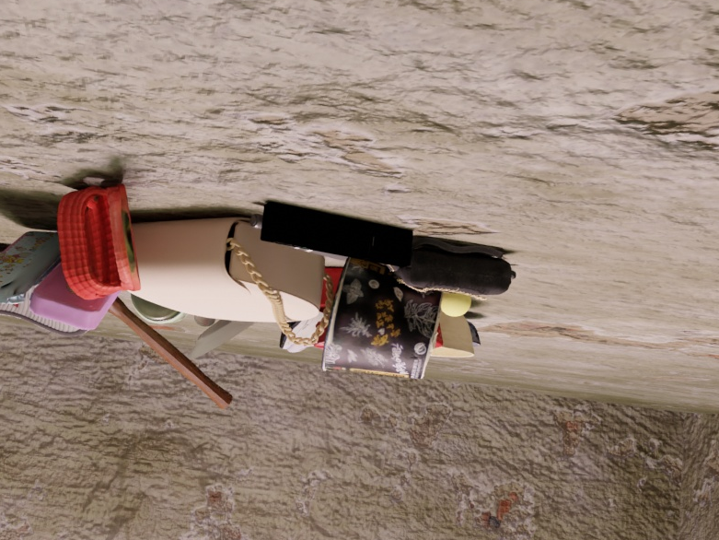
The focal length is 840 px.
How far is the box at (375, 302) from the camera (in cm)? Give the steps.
Edge pixels: (333, 307), (436, 330)
Physical size parallel to the image plane ≈ 13.5 cm
Size in pixels = sqrt((436 - 333)^2 + (330 - 307)^2) = 106 px
Depth = focal length * physical size / size in pixels = 840 * 13.5 / 106 = 107.0 cm
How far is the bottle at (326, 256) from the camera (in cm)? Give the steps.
Edge pixels: (250, 217), (342, 264)
Physical size parallel to the image plane ≈ 9.8 cm
Size in pixels = sqrt((342 - 250)^2 + (264 - 217)^2) = 103 px
Depth = focal length * physical size / size in pixels = 840 * 9.8 / 103 = 79.9 cm
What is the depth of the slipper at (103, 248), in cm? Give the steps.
Edge pixels: (86, 187), (103, 297)
Physical size parallel to the image plane ≈ 10.5 cm
Size in pixels = sqrt((103 - 86)^2 + (297 - 187)^2) = 111 px
Depth = focal length * physical size / size in pixels = 840 * 10.5 / 111 = 79.5 cm
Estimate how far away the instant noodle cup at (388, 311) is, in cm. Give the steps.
Edge pixels: (386, 267), (360, 371)
Physical size parallel to the image plane ≈ 11.8 cm
Size in pixels = sqrt((386 - 360)^2 + (371 - 267)^2) = 107 px
Depth = focal length * physical size / size in pixels = 840 * 11.8 / 107 = 92.6 cm
